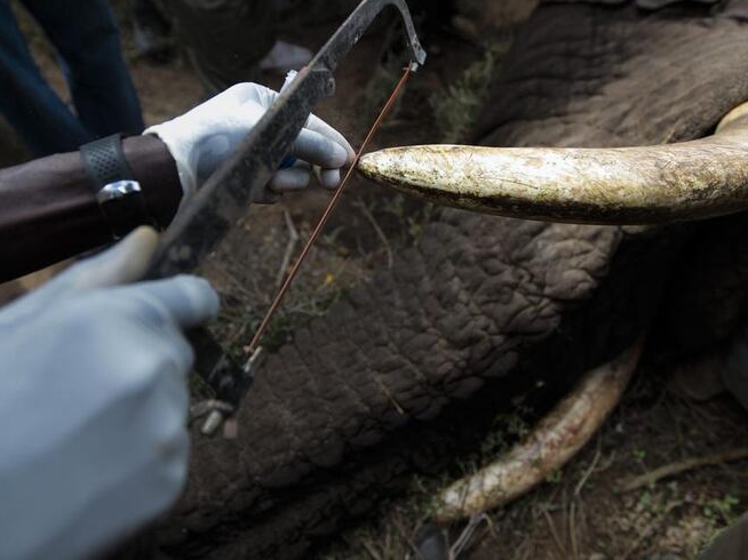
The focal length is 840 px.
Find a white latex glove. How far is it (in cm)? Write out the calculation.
Position in the image: (231, 126)
Opposite edges: (149, 128), (352, 156)
Size in pixels = sqrt((352 - 149)**2 + (156 - 128)**2) = 205 px
Real size ~ 15.4 cm
Distance = focal length * real size / size in pixels = 840 * 15.4 / 205 = 63.1 cm
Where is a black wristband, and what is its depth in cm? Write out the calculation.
Position in the image: (114, 185)
Opposite edges: (96, 141), (133, 229)
Size in pixels = sqrt((133 - 96)**2 + (229 - 141)**2) = 95 px
Real size ~ 6.8 cm
Distance = focal length * real size / size in pixels = 840 * 6.8 / 95 = 60.1 cm
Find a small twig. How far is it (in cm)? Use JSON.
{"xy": [707, 462], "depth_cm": 95.3}
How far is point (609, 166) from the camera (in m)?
0.55
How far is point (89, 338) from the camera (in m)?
0.36
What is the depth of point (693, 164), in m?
0.56
